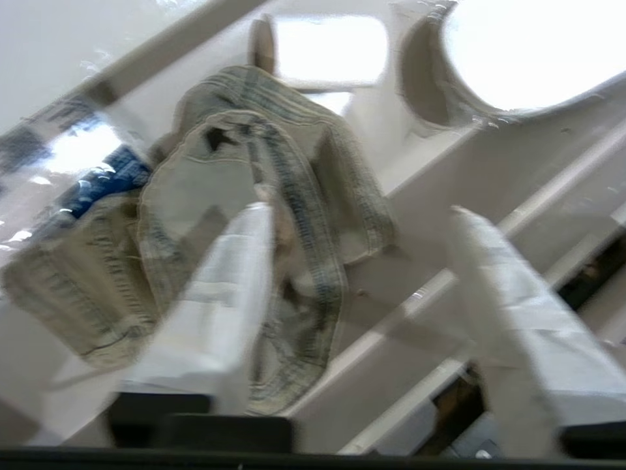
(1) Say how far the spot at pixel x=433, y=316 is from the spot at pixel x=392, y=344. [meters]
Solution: 0.040 m
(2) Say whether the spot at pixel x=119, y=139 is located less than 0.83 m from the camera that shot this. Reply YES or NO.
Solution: YES
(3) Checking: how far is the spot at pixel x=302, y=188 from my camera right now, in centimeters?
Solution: 35.2 cm
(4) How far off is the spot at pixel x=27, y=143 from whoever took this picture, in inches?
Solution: 12.4 in
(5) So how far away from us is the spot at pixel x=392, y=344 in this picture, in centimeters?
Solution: 34.2 cm
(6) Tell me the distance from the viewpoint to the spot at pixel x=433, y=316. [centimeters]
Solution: 34.5 cm
